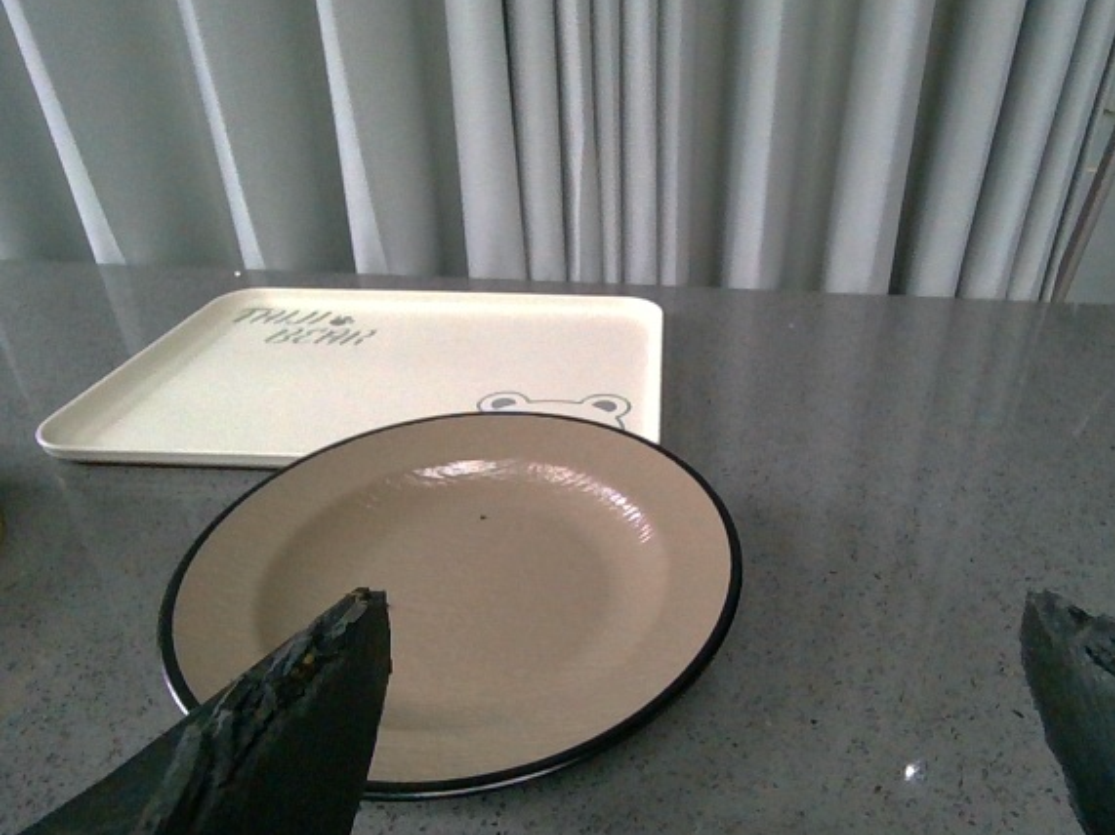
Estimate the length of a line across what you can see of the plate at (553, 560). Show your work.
Physical span ≈ 20.8 cm
Edge pixels: (160, 641), (738, 568)
Apparent span = √((738 - 160)² + (641 - 568)²) = 583 px
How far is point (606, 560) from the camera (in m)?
0.339
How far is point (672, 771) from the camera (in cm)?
27.7
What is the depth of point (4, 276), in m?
0.697
